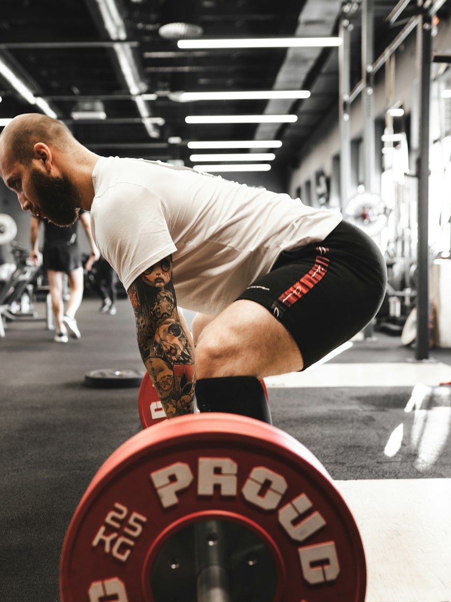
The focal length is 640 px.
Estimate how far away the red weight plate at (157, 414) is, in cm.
175.9
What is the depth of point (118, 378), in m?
3.350
